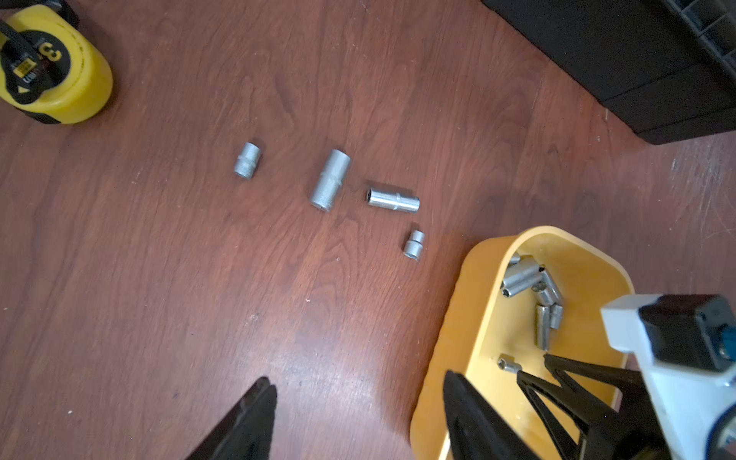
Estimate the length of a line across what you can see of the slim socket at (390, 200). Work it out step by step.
True size ≈ 5.1 cm
Edges: (366, 195), (419, 206)
Apparent size = √((419 - 366)² + (206 - 195)²) = 54 px
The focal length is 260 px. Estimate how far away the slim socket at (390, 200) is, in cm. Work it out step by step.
Depth = focal length × true size / apparent size = 260 × 5.1 / 54 = 24.6 cm
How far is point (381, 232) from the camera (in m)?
0.242
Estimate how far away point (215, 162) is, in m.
0.203
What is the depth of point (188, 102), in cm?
19.8
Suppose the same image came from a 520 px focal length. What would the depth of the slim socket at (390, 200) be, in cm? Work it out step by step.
Depth = focal length × true size / apparent size = 520 × 5.1 / 54 = 49.1 cm
